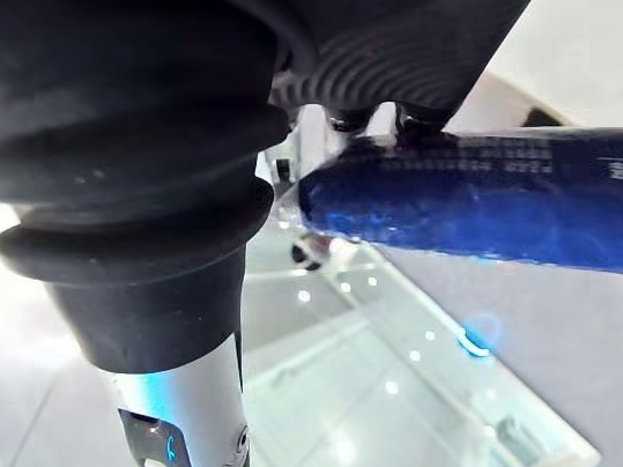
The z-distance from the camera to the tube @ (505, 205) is 7.3cm.
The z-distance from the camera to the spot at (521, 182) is 7.4cm.
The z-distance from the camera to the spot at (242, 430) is 8.2cm.
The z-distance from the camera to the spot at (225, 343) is 7.0cm.
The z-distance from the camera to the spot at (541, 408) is 55.4cm.
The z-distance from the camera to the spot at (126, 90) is 4.0cm.
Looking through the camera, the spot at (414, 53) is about 6.3cm away.
